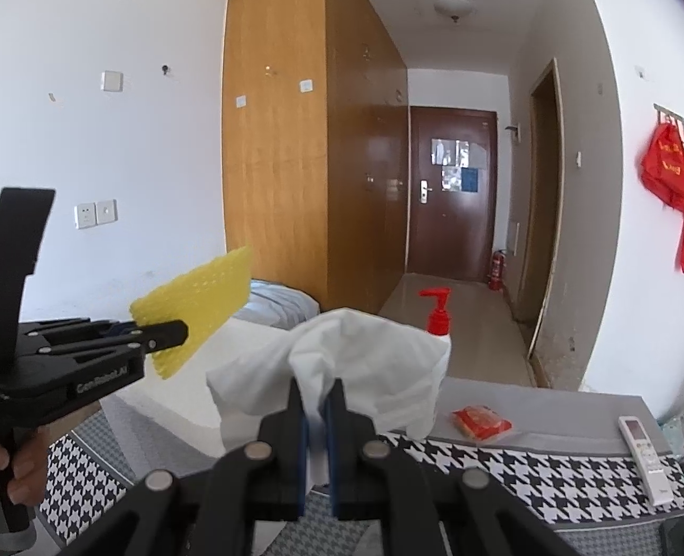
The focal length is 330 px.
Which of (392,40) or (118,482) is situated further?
(392,40)

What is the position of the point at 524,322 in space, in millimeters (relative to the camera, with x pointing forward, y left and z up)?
(2476, -1601, -351)

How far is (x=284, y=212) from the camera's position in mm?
1482

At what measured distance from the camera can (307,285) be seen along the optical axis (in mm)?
1547

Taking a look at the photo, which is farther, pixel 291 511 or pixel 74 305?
pixel 74 305

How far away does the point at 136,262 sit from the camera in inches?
43.52

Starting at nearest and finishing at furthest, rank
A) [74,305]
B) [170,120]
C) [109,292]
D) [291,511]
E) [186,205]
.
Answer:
[291,511] < [74,305] < [109,292] < [170,120] < [186,205]

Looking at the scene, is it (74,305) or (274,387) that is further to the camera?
(74,305)

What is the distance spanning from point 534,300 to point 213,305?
2.811m

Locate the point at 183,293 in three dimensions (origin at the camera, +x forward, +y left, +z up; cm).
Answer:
(20.5, 10.9, -1.0)

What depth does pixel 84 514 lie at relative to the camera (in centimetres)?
19.4

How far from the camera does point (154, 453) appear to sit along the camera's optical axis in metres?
0.194

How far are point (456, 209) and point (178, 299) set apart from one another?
12.158 ft

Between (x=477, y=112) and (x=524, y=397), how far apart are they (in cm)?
362.7

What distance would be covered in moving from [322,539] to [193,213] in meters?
1.451

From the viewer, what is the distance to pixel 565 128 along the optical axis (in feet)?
4.672

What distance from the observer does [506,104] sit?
2972 millimetres

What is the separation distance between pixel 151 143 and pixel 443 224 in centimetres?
319.9

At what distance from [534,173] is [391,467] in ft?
9.126

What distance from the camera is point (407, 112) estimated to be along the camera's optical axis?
333.7cm

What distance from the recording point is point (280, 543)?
0.225 meters

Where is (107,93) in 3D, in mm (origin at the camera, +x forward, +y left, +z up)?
(820, 841, 719)

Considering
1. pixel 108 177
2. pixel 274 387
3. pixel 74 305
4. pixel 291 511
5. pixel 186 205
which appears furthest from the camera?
pixel 186 205
